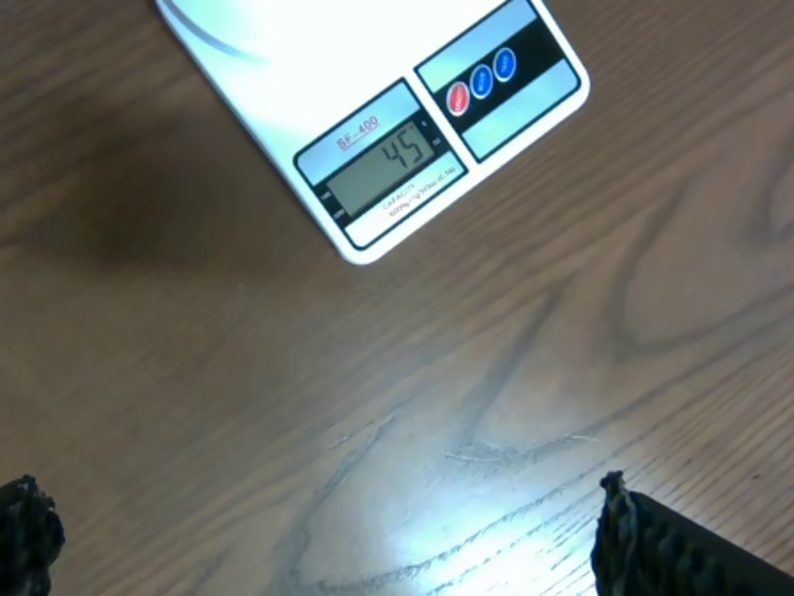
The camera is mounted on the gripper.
Input: Say whether the arm needs to shift left or right to align with the white scale at (392,94).
Output: Right
Input: Measured only along the gripper's pointing direction, how far away from the fingertips is the white scale at (392,94), in mm?
Output: 220mm
